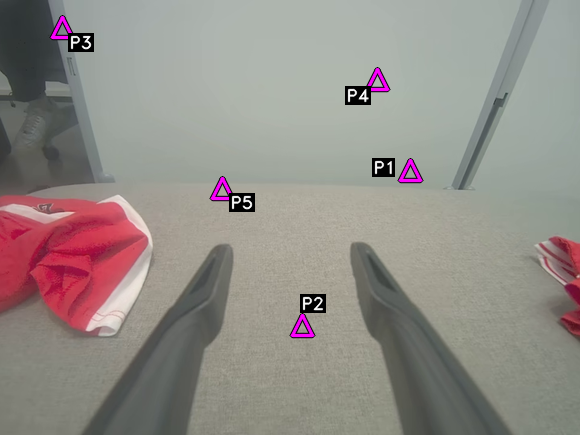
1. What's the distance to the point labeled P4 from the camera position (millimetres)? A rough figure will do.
712
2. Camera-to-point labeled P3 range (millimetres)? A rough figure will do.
611
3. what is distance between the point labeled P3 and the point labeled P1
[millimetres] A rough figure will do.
884
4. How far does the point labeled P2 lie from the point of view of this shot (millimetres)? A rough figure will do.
243
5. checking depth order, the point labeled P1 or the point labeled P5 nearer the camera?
point labeled P5
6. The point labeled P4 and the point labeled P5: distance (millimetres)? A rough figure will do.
486
